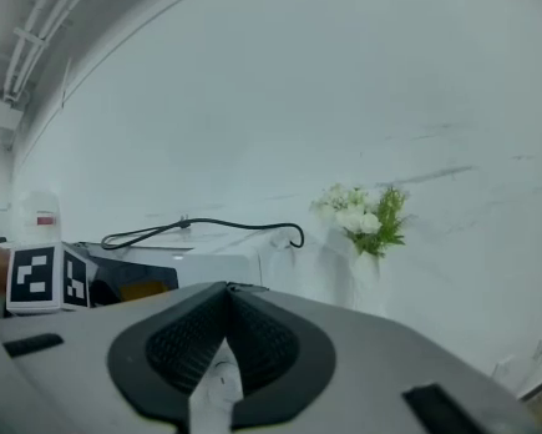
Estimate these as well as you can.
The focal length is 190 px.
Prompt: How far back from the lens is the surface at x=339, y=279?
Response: ~49.0 centimetres

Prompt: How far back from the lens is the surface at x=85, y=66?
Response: ~77.7 centimetres

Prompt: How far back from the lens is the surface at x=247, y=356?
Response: ~9.2 centimetres

